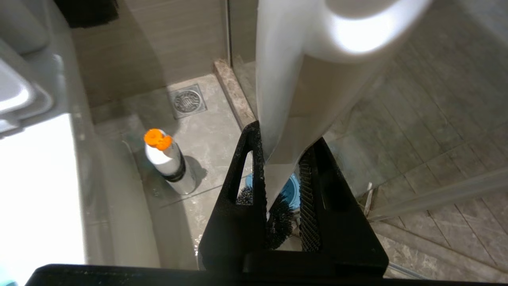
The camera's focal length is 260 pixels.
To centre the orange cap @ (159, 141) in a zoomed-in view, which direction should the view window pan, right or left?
left
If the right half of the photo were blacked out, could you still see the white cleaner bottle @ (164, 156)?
yes
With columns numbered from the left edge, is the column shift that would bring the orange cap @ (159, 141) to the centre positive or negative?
positive
